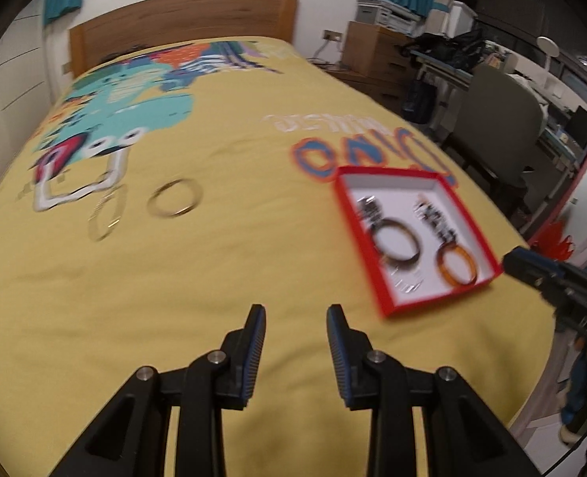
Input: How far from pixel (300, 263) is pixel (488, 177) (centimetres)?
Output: 103.1 cm
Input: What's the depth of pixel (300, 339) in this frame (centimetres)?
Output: 20.5 cm
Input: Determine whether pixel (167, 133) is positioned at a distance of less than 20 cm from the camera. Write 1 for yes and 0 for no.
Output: 0
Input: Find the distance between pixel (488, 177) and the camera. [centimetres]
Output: 78.0 cm
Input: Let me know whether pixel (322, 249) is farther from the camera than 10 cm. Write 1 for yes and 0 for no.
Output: 1
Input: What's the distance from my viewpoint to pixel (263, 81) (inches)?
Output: 26.9 in
